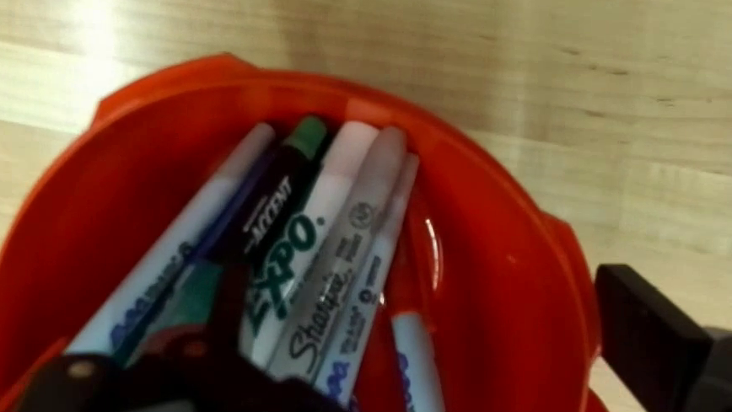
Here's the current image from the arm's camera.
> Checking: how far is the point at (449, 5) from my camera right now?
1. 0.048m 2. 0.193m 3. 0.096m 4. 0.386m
2.
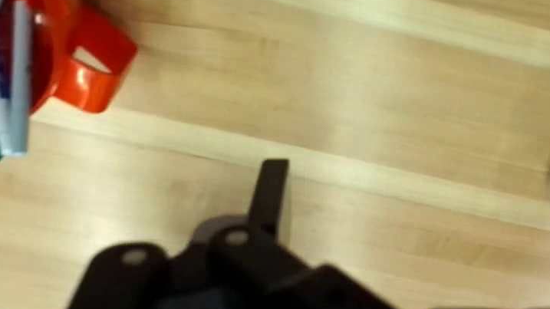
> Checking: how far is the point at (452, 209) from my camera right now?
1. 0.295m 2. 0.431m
2.
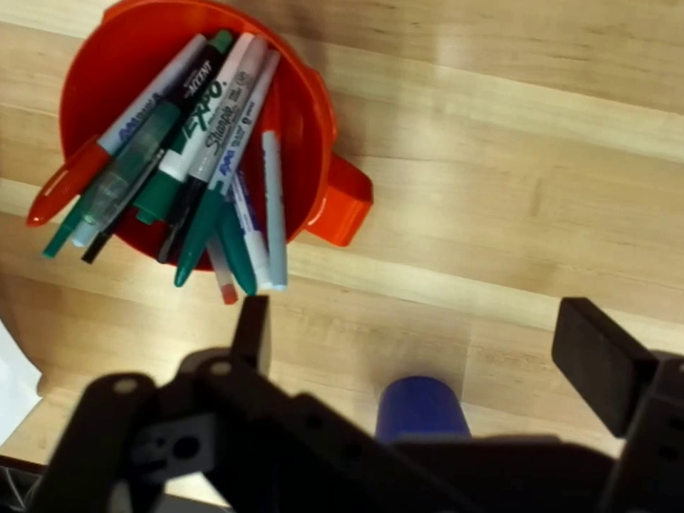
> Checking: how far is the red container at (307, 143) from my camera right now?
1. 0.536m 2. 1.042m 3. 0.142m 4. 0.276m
4.
